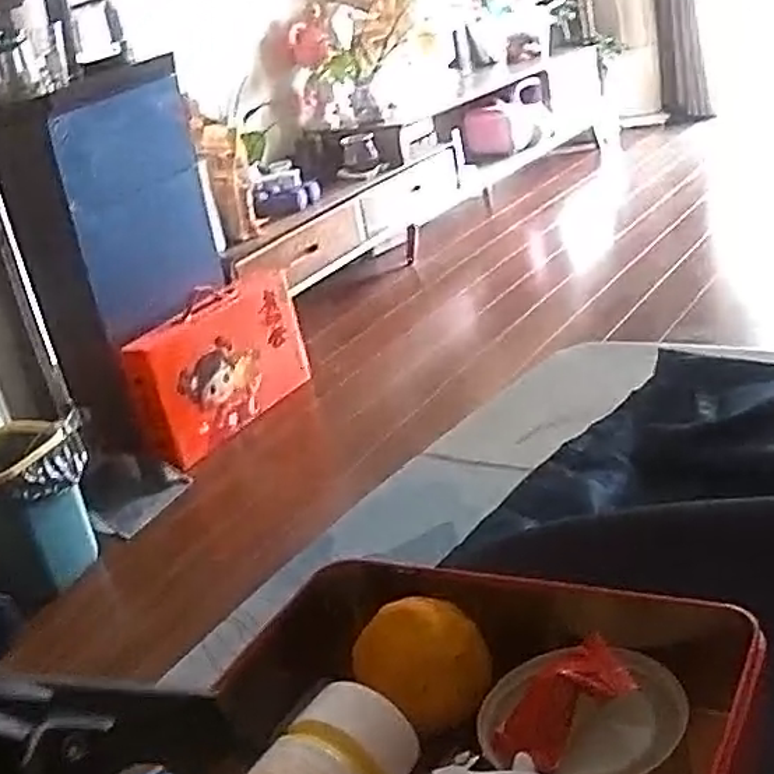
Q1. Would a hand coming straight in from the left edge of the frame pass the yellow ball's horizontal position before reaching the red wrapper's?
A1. Yes.

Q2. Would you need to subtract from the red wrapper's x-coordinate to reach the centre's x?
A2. Yes.

